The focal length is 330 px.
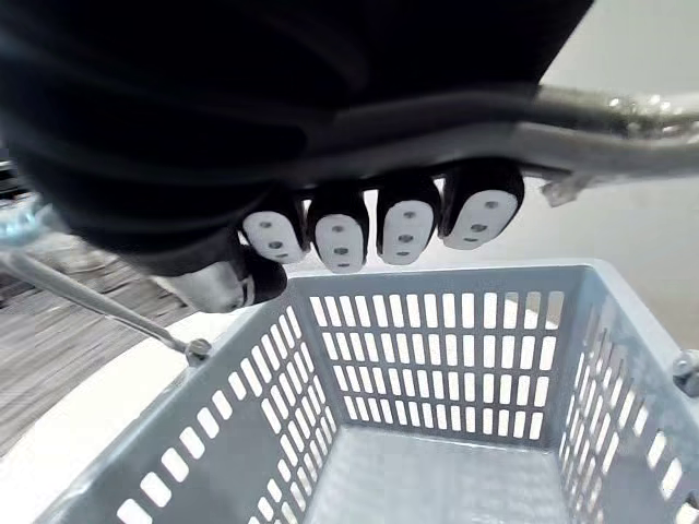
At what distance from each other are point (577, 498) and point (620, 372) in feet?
0.39

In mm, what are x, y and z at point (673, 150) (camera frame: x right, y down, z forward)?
(61, -23, 59)

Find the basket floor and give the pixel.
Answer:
(437,480)

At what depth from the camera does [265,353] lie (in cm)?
24.7

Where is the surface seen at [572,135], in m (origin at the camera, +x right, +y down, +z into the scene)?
(0.043, -0.026, 0.061)

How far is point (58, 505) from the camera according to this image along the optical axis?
111 mm

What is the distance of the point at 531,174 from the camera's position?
71 millimetres

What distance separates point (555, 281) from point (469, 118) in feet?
0.64

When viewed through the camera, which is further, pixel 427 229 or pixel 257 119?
pixel 427 229

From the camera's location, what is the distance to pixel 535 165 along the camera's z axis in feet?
0.22

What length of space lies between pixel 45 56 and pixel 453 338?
0.27 m

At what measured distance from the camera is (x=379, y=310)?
27.3cm

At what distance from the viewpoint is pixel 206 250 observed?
7.5 cm

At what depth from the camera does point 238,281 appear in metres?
0.09

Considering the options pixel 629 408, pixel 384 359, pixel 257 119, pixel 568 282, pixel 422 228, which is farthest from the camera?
pixel 384 359

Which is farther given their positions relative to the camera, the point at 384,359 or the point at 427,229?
the point at 384,359

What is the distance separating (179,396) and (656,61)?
1.744 feet

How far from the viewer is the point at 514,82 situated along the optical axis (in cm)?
5.7
